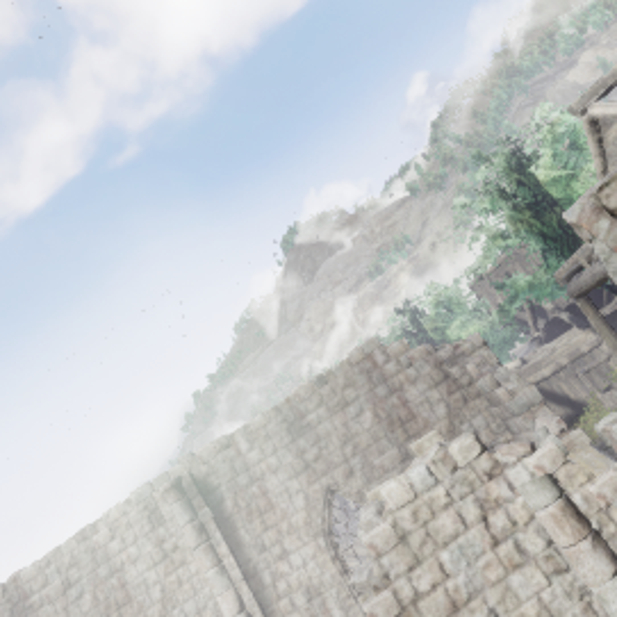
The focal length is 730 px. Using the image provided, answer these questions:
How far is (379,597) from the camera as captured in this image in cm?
1383

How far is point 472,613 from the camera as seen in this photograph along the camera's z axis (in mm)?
13873

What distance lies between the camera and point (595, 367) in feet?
116

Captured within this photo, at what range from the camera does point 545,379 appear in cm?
3802

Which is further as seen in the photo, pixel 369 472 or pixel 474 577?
pixel 369 472

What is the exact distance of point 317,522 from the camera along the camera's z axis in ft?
77.0

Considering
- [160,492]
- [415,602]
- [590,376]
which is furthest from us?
[590,376]

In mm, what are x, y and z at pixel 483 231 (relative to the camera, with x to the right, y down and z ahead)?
(7878, -4010, 36574)

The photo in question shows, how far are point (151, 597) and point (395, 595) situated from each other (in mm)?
11718

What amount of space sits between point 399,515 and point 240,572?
10.4m

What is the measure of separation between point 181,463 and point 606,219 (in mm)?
16876

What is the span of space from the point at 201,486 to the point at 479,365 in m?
9.01

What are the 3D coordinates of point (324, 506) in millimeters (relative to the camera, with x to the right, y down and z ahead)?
(152, 5507, 23521)

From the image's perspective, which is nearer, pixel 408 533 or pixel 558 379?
pixel 408 533

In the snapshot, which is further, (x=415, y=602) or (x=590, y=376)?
(x=590, y=376)

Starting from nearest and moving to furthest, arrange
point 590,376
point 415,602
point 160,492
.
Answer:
point 415,602 → point 160,492 → point 590,376

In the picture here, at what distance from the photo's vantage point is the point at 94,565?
2327 centimetres

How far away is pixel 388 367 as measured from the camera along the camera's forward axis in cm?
2414

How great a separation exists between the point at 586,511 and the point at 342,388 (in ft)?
34.6

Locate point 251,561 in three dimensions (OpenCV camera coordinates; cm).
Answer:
(-197, 709, 2335)

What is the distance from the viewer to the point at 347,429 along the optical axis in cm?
2384

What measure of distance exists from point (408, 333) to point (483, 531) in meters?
38.2

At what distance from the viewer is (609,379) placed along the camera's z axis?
37.6 metres
